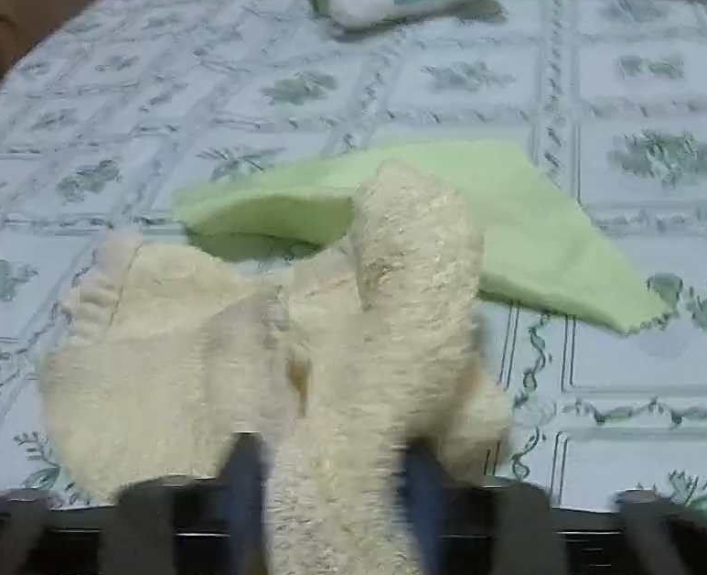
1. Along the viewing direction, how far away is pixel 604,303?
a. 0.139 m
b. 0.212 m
b
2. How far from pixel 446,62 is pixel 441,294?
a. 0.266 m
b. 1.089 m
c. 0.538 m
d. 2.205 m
a
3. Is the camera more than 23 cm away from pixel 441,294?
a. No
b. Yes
a
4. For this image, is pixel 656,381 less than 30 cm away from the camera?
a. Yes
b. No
a
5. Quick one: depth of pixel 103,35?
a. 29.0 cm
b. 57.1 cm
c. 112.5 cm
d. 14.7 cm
b
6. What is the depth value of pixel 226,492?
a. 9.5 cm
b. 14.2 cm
a
